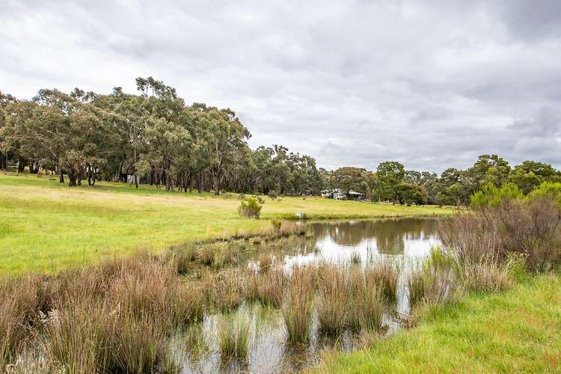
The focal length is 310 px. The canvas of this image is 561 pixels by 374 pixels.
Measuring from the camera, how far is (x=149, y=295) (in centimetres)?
604

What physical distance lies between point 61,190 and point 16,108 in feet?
62.2

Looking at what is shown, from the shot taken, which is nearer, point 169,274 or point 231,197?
point 169,274

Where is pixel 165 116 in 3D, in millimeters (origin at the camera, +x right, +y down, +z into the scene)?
(-20014, -12321, 54469)

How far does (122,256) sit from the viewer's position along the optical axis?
9391 millimetres

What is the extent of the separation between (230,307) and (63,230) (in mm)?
12035

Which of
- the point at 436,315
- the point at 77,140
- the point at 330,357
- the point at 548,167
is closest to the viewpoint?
the point at 330,357

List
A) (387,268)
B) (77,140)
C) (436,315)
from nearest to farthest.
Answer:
(436,315), (387,268), (77,140)

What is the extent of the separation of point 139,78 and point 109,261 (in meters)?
53.1

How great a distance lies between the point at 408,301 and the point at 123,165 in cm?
6695

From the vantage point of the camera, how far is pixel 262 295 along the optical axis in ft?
24.5

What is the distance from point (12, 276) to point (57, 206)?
17438 mm

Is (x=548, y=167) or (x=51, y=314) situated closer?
(x=51, y=314)

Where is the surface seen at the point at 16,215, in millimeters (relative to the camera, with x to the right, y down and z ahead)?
(-14292, 1516, 16891)

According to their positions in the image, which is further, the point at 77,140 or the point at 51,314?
the point at 77,140

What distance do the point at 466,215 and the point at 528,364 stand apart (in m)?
9.16

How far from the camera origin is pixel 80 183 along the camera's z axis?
141ft

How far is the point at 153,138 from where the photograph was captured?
47.9m

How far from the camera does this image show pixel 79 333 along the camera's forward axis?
4.14m

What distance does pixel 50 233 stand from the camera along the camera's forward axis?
44.9 ft

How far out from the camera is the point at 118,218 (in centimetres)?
1983

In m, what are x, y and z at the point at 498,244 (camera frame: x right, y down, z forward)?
(6.44, 1.71, 9.23)

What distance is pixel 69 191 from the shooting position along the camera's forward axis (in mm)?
34594
